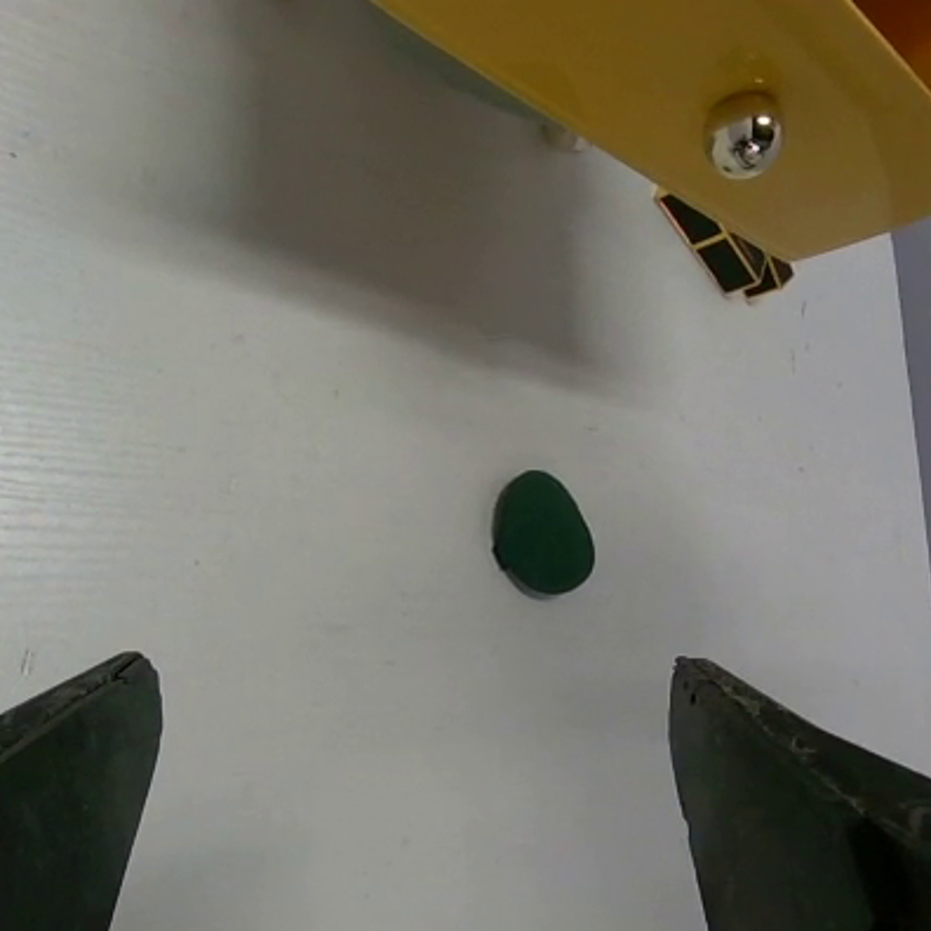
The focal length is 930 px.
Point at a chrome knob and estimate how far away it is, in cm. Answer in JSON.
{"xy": [746, 139], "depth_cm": 25.7}
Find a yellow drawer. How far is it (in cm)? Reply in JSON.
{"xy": [875, 83], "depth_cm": 25.3}
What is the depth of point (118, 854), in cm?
13.2
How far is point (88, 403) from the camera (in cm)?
26.4
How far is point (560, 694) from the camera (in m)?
0.389
